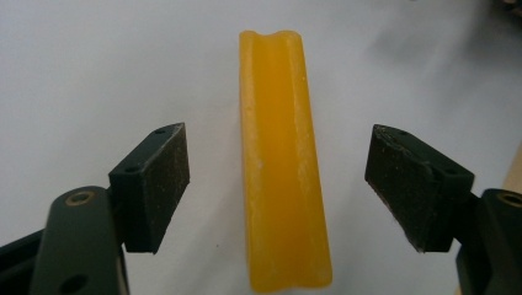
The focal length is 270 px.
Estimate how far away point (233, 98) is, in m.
0.183
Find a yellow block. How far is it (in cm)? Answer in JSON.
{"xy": [287, 236], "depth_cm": 9.5}
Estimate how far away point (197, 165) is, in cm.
17.0
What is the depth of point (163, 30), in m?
0.195
